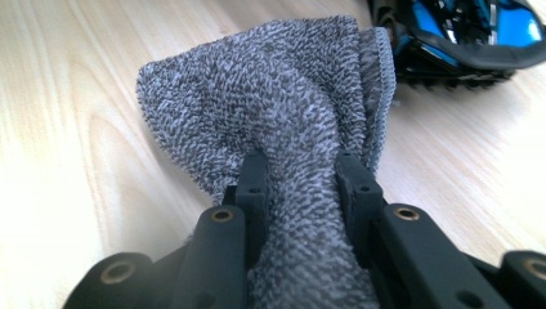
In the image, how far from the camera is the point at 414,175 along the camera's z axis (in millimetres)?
124

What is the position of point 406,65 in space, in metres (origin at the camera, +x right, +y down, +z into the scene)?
(0.062, -0.041, 0.129)

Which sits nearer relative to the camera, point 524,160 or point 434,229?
point 434,229

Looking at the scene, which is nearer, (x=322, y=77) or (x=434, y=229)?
(x=434, y=229)

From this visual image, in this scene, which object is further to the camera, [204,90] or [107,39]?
[107,39]

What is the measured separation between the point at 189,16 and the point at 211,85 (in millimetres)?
84

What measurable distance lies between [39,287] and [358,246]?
118 mm

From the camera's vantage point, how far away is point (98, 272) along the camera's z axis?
0.181ft

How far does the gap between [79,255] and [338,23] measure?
13.8 centimetres

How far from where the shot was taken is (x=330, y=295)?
0.217 feet

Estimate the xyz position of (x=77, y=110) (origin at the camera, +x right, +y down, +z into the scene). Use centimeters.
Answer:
(-9.6, -2.2, 13.7)

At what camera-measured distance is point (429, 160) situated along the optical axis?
0.416 feet

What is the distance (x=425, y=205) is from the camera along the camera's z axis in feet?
0.388

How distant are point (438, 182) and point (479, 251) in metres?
0.031

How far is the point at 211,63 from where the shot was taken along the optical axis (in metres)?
0.108

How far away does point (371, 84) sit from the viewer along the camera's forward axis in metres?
0.100

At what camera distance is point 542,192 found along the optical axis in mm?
121
